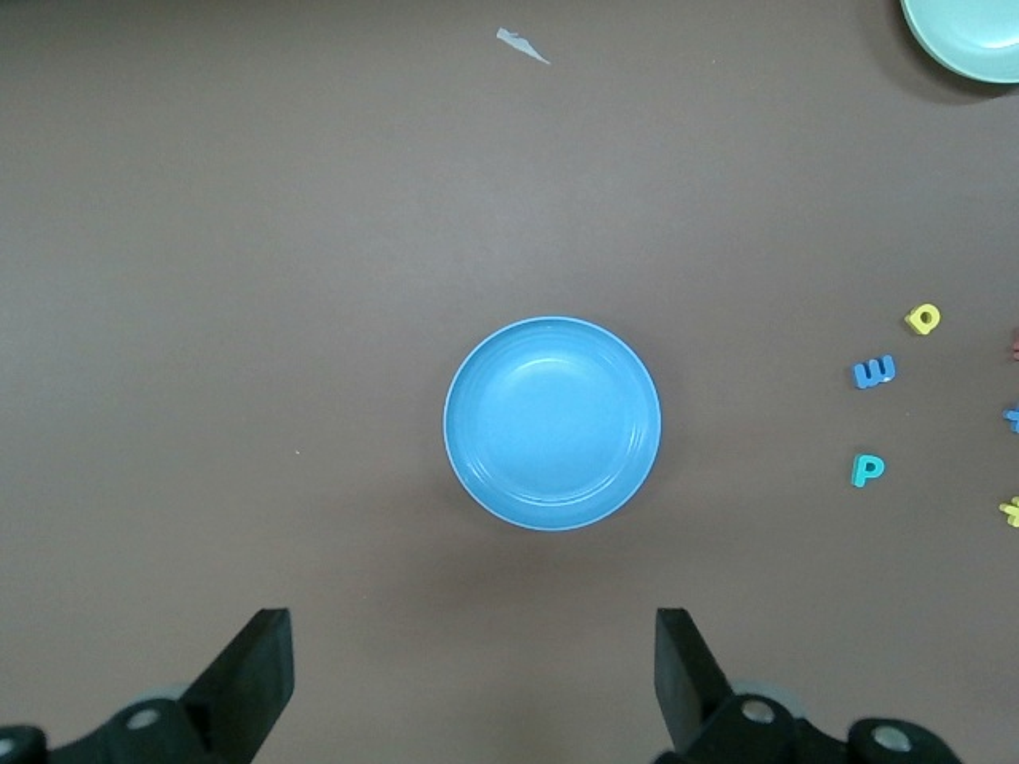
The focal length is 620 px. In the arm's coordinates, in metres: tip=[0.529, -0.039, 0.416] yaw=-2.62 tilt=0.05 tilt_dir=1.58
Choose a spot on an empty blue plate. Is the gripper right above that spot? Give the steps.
Empty blue plate: pixel (551, 424)
Where the gripper would land: (515, 396)
Gap right in the image ≈ 0.033 m
Gap up in the image ≈ -0.026 m
Image right, in the arm's axes = (cos(yaw), sin(yaw)) = (cos(-2.62), sin(-2.62)) = (-0.867, -0.498)
Image up, in the arm's axes = (-sin(yaw), cos(yaw)) = (0.498, -0.867)
Move = gap right · image right + gap up · image up = 0.033 · (-0.867, -0.498) + (-0.026) · (0.498, -0.867) = (-0.042, 0.006) m
Goal = tip + move = (0.529, -0.039) + (-0.042, 0.006) = (0.487, -0.033) m
Length of the move = √((-0.042)² + 0.006²) = 0.042 m
Lined up (within 0.02 m)? 0.042 ≥ 0.02, so no
